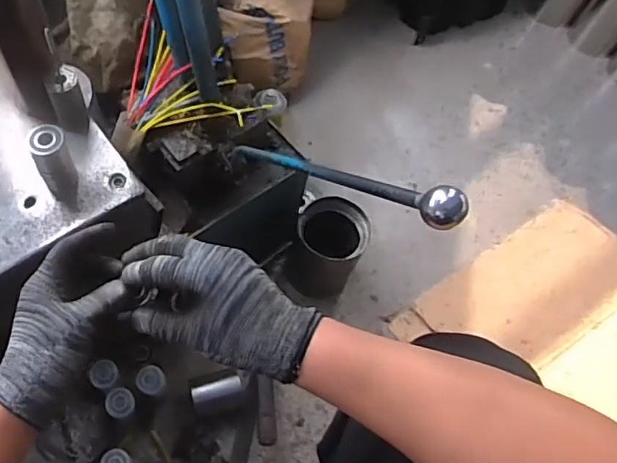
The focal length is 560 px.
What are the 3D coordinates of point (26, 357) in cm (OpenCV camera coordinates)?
(-21.7, 9.7, 39.2)

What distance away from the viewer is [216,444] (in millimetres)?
887

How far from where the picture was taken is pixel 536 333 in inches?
39.10

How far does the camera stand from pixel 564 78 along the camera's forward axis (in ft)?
5.138

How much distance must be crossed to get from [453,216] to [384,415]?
15.5 centimetres

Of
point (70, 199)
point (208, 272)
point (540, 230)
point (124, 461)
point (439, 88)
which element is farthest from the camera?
point (439, 88)

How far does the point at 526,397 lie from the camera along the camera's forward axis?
425 millimetres

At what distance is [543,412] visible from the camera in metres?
0.419

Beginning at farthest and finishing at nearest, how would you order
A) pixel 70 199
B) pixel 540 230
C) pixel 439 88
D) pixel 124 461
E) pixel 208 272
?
pixel 439 88 → pixel 540 230 → pixel 124 461 → pixel 70 199 → pixel 208 272

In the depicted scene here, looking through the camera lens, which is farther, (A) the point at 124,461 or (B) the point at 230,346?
(A) the point at 124,461

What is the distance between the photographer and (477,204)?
1210mm

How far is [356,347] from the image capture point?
43.0 cm

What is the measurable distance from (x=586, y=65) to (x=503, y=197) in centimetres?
53.9

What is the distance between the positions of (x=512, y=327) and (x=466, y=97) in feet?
1.899

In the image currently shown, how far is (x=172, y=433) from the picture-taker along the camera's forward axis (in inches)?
35.55

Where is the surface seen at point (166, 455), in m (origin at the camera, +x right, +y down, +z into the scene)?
(-0.239, 0.372, 0.887)

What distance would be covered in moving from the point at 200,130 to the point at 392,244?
530 mm

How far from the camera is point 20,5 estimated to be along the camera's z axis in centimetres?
51.7

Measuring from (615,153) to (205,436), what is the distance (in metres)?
1.164

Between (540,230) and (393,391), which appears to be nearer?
(393,391)

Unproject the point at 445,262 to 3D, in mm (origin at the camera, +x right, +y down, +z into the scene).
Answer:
(247, 60, 1134)

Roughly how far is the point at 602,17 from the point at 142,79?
1.148 m
